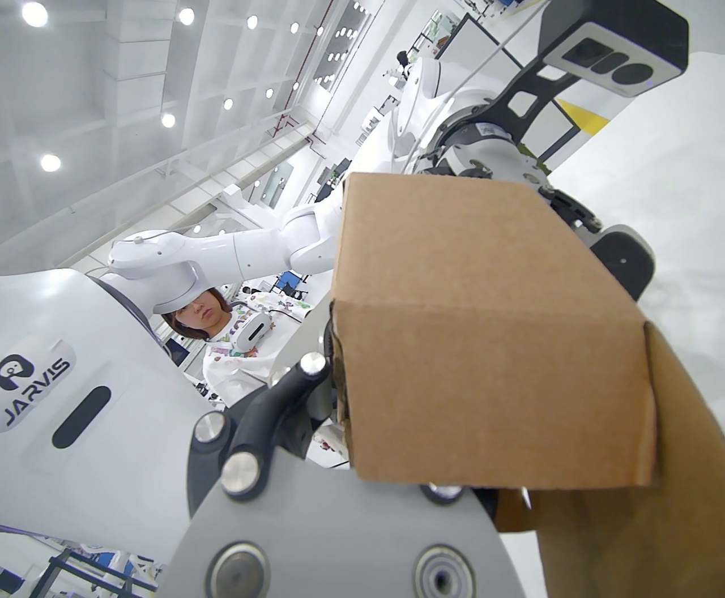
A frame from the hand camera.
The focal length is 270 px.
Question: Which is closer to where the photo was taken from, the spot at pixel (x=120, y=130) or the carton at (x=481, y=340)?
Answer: the carton at (x=481, y=340)

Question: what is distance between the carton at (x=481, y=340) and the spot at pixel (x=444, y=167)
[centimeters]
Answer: about 15.6 centimeters

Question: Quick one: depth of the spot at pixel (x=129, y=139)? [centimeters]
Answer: about 386.3 centimeters

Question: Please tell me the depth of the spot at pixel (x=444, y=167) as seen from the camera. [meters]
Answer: about 0.184 meters

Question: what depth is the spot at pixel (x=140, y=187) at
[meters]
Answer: about 4.316 meters

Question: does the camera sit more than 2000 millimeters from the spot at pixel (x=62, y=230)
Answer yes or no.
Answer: yes

